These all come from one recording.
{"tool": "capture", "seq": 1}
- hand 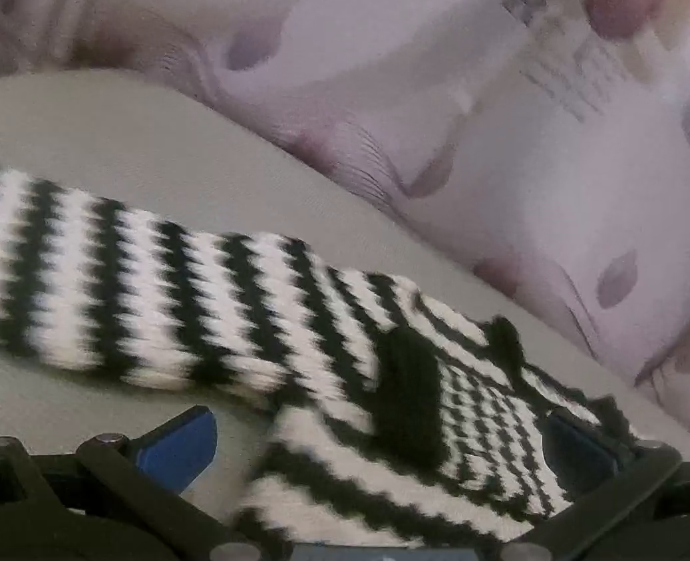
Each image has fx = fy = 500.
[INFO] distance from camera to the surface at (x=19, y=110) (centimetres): 30
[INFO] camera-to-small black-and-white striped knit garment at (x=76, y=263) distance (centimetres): 22
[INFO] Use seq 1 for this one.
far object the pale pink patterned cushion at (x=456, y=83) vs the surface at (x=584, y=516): pale pink patterned cushion at (x=456, y=83)
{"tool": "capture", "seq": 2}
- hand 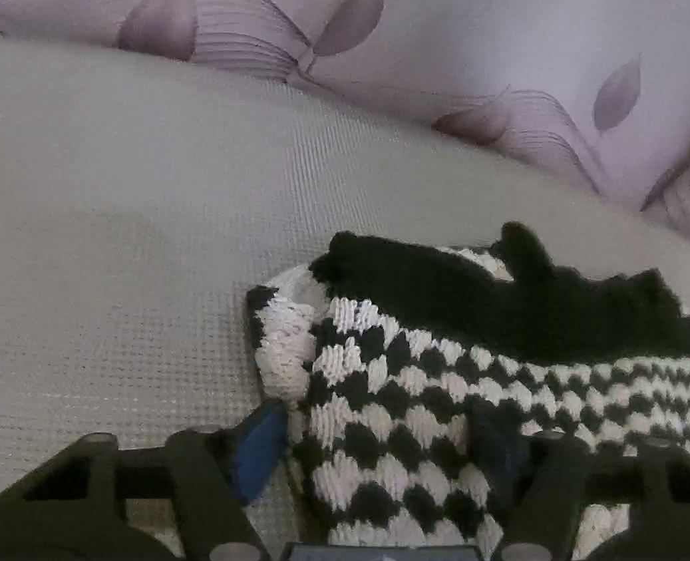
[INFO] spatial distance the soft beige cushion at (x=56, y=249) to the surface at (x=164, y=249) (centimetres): 5
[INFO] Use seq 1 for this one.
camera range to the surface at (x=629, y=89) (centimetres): 43
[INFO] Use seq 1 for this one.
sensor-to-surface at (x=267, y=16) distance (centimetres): 50
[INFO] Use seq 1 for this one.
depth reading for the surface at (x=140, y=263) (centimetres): 25
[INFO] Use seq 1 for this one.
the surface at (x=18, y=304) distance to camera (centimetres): 17
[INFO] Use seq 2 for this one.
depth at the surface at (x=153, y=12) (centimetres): 29
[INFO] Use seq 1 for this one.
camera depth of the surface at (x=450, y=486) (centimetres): 23
